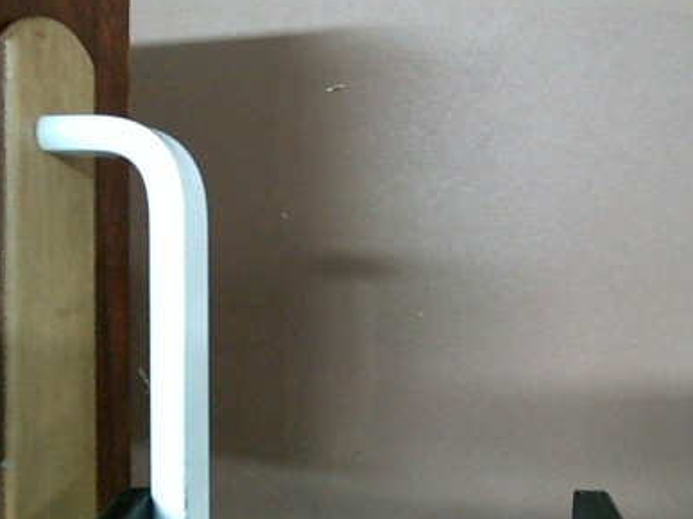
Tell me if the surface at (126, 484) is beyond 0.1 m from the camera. Yes
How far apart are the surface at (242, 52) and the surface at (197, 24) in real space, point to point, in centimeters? 2.4 cm
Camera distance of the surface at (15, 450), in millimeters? 150 mm
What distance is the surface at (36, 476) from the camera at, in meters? 0.155 m
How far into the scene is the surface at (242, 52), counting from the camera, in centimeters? 28.8 cm
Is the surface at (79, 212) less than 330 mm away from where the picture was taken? Yes
